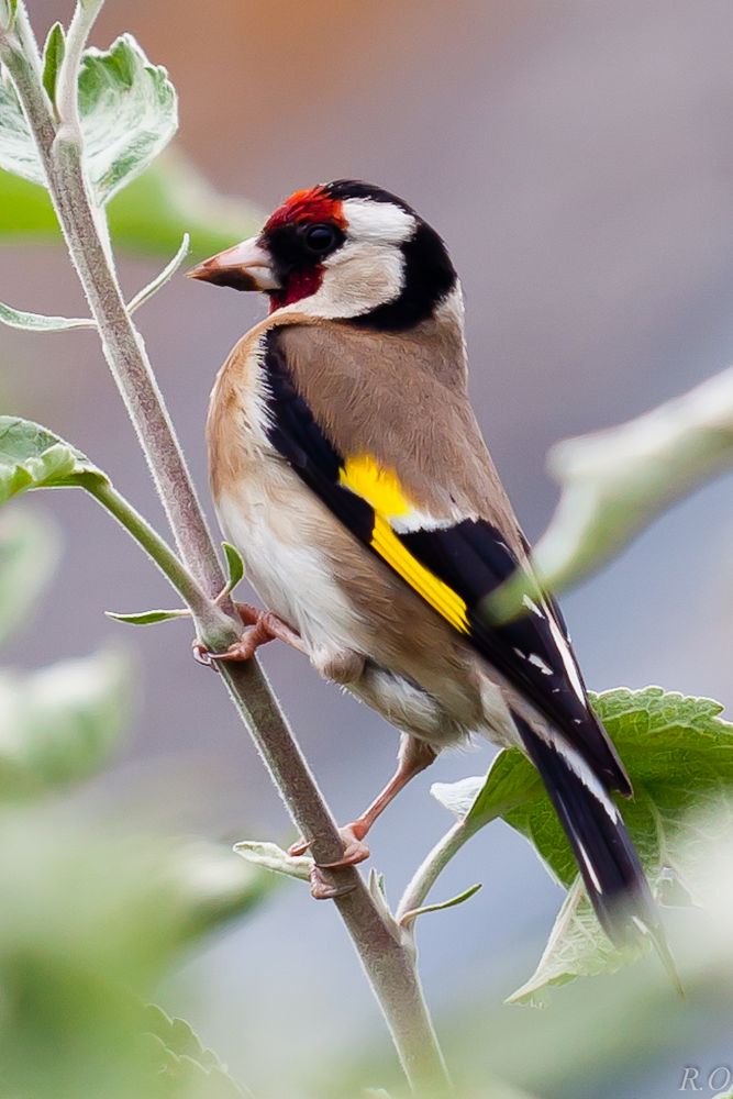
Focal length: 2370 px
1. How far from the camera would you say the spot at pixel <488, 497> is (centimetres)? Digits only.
34.6
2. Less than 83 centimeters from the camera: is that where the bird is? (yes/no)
Yes.
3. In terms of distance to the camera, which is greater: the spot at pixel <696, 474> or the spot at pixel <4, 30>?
spot at pixel <4, 30>
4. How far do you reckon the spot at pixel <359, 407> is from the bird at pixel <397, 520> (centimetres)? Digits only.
2.5
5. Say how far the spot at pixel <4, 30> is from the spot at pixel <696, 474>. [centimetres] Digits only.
11.2
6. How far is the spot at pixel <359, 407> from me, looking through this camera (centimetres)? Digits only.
35.7
